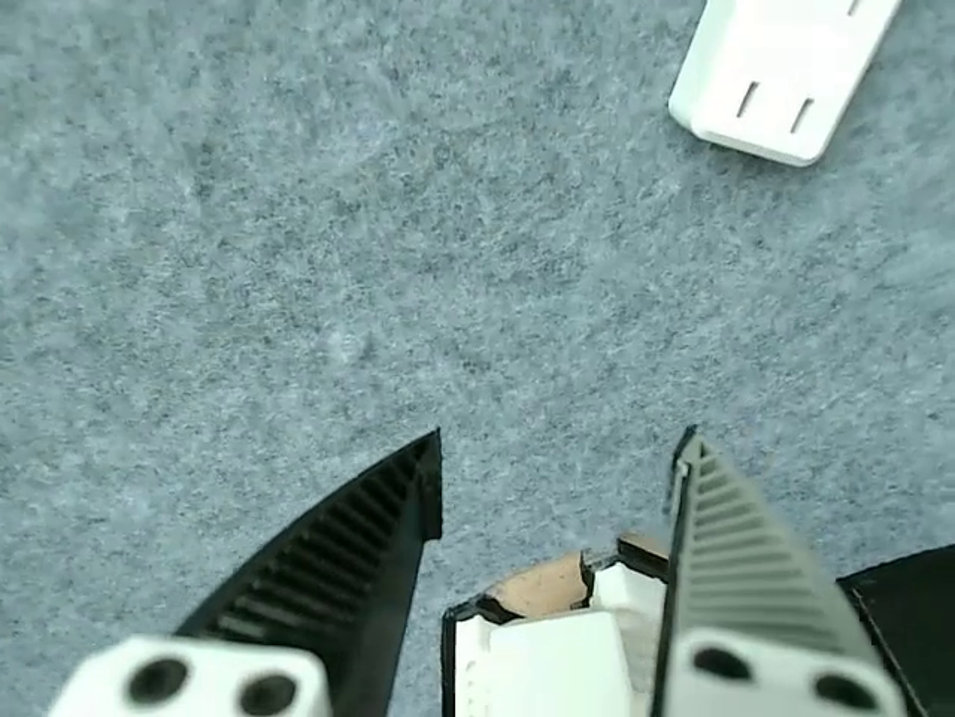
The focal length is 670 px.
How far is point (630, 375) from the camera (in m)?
0.189
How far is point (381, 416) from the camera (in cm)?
19.7
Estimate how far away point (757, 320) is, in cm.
18.0
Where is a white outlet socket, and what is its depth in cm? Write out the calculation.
Pixel: (785, 66)
Edges: (697, 29), (854, 91)
Span in pixels = sqrt((854 - 697)**2 + (91 - 29)**2) = 169 px
Physical span ~ 3.3 cm
Distance = focal length * physical span / span in pixels = 670 * 3.3 / 169 = 13.1 cm
